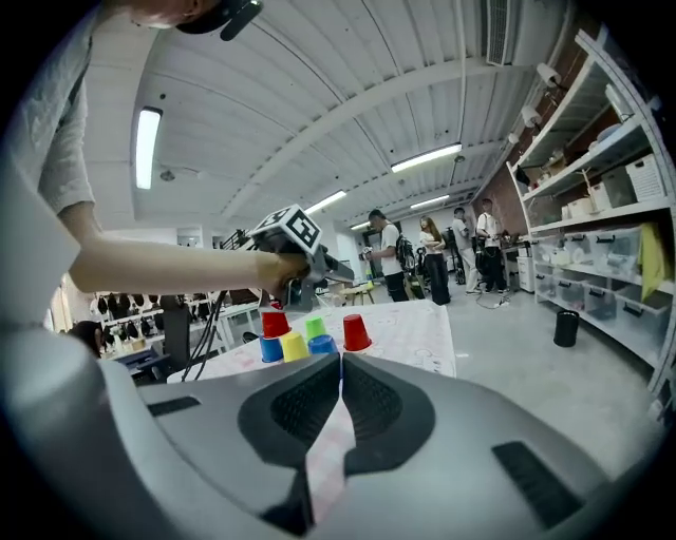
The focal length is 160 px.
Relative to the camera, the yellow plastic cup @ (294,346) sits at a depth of 31.0 cm.
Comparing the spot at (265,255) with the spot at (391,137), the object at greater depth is the spot at (391,137).
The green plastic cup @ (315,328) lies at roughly 43.2 cm from the camera.
